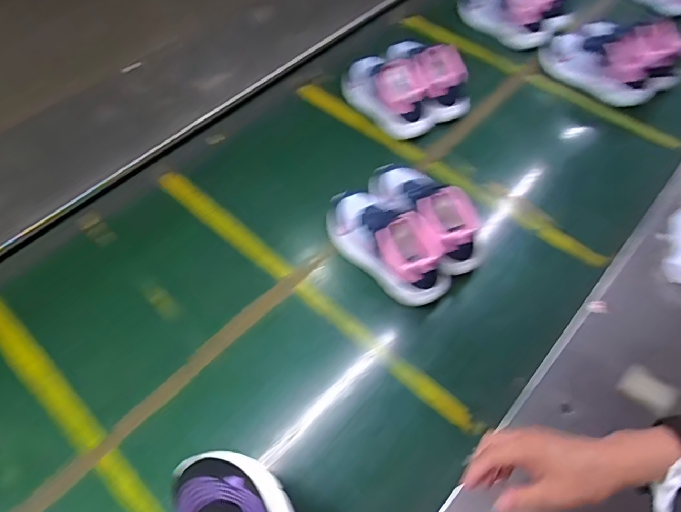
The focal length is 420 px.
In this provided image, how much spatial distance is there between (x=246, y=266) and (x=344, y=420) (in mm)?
309

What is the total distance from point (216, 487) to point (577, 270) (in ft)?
1.991

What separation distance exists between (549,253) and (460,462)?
1.218 feet

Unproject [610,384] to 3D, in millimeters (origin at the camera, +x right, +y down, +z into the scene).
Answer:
(371, 177, 545)

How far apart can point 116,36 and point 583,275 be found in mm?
2025

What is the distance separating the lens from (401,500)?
1.699 feet

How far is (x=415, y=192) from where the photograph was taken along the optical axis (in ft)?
2.237

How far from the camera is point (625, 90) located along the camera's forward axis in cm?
84.9

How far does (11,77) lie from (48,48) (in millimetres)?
189

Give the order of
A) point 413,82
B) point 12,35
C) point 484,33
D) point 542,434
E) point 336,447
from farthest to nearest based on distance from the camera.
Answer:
point 12,35, point 484,33, point 413,82, point 336,447, point 542,434

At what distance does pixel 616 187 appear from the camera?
108.8cm

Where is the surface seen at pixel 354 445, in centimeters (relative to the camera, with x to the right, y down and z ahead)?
(1.9, 25.3, 54.6)

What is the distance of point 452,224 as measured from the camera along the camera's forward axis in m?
0.665

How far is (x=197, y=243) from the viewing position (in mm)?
740

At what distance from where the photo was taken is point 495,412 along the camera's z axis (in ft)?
2.099

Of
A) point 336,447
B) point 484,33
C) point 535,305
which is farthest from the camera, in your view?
point 484,33

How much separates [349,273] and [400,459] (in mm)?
299

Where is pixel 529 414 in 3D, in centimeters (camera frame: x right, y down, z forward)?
(25.1, 20.9, 52.8)

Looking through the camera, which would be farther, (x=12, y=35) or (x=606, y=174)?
(x=12, y=35)

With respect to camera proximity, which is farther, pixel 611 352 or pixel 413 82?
pixel 413 82

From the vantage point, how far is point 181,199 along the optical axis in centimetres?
77.6

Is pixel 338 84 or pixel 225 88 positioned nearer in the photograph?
pixel 338 84

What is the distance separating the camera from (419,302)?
63.9cm
